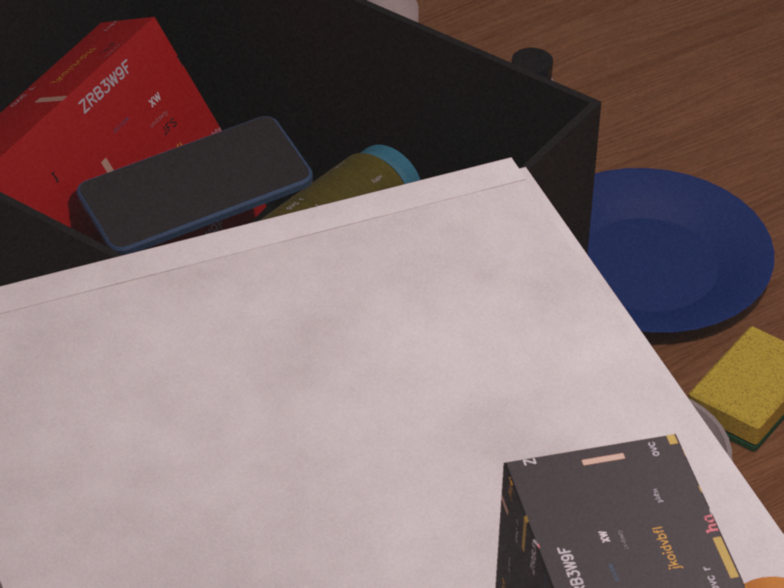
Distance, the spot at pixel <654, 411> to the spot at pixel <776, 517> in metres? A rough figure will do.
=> 0.6 meters
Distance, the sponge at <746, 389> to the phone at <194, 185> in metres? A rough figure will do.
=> 0.4 meters
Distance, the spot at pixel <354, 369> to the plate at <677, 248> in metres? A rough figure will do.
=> 0.8 meters
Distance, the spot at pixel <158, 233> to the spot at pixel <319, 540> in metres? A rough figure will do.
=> 0.7 meters
